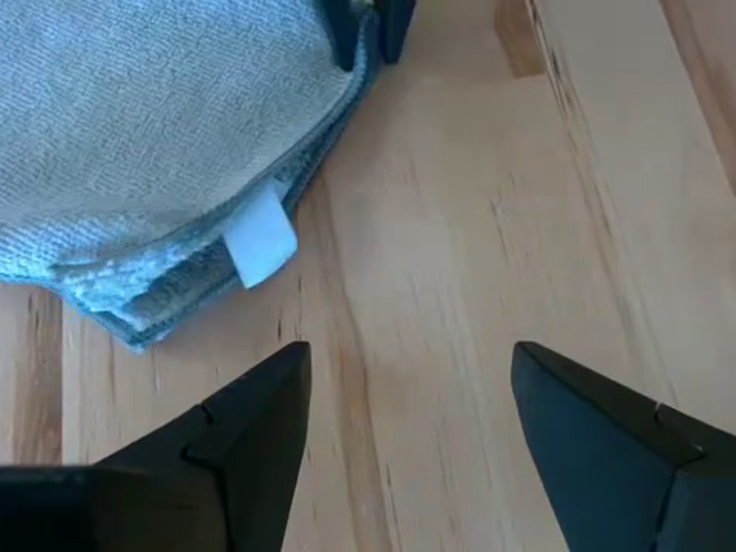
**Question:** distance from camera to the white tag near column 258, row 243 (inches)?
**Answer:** 5.8

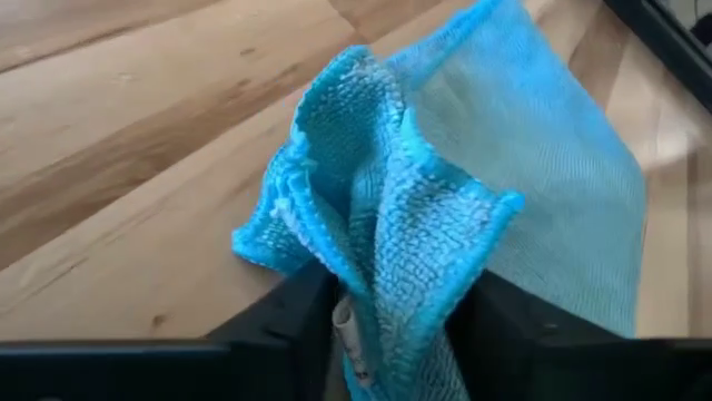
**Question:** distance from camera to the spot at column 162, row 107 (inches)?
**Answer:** 3.7

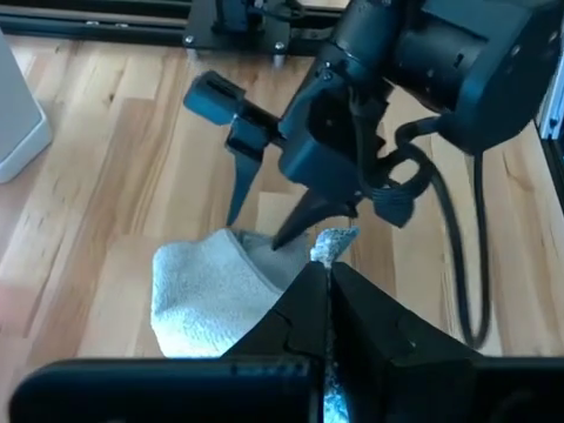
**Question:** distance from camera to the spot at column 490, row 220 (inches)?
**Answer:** 14.8

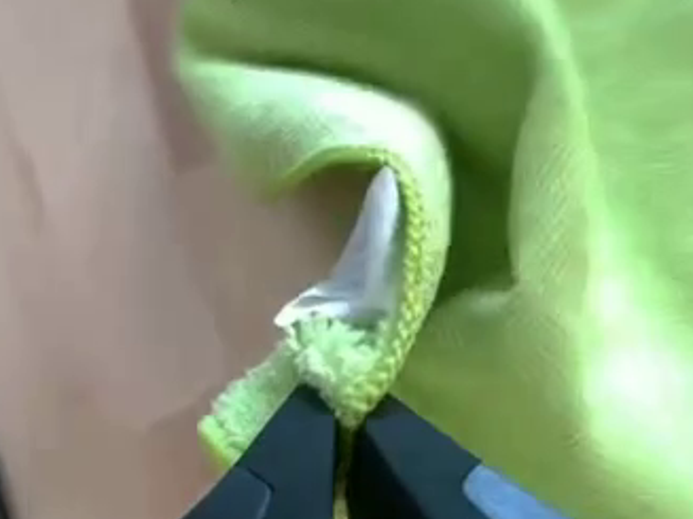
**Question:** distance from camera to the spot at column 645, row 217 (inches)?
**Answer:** 6.8

